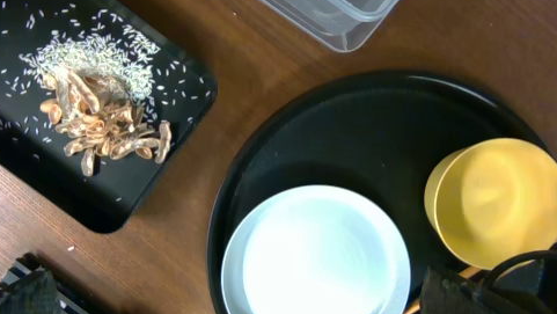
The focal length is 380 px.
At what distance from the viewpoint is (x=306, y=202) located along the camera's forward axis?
0.383 m

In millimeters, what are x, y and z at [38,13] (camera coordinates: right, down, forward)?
(-240, -144, 353)

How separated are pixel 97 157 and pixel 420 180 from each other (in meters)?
0.331

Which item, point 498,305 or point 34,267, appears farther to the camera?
point 34,267

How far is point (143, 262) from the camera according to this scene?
1.259 ft

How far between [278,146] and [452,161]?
161mm

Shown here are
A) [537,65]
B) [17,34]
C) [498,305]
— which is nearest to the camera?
[498,305]

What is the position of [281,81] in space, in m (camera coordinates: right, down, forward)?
(0.003, -0.076, 0.382)

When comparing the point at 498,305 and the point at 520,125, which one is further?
the point at 520,125

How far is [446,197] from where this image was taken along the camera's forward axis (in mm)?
396

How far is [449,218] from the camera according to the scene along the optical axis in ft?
1.302

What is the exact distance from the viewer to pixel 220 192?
36.8 cm

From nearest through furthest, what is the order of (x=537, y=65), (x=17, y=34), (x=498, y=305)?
(x=498, y=305), (x=17, y=34), (x=537, y=65)

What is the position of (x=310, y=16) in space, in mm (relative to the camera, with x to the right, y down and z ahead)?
(31, -138, 373)

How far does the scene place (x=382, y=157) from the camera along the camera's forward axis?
394mm

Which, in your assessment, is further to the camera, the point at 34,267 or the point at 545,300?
the point at 545,300

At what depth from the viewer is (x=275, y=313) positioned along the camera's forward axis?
0.395 m

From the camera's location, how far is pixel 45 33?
0.354 metres

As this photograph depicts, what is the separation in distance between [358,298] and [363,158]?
0.481 ft

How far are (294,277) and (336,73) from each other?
0.213m

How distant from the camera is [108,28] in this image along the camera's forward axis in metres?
0.359

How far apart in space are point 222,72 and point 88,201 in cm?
19.1

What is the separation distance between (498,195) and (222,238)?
283 millimetres
